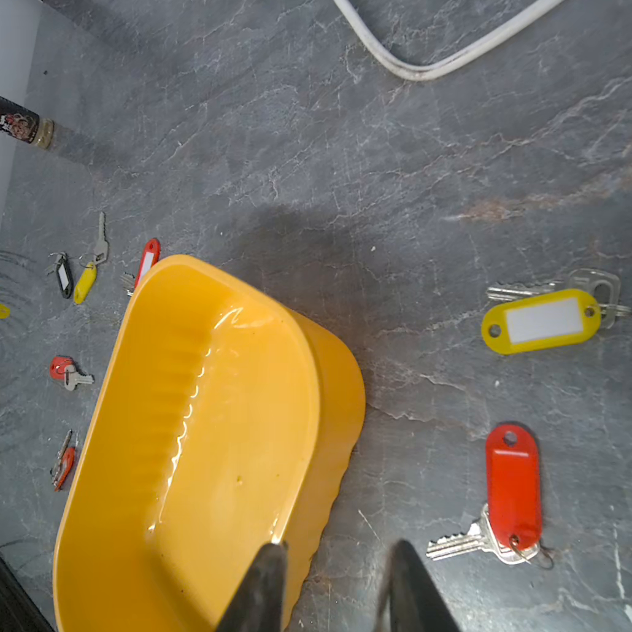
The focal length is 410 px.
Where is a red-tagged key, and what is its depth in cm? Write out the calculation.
Position in the image: (513, 453)
Opposite edges: (487, 488), (539, 485)
Apparent size = √((539 - 487)² + (488 - 485)²) = 52 px
Actual size ≈ 2.2 cm
Distance = focal length × actual size / apparent size = 410 × 2.2 / 52 = 17.3 cm
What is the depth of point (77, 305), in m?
0.438
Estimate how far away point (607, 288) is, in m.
0.174
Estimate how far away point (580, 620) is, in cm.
16.7
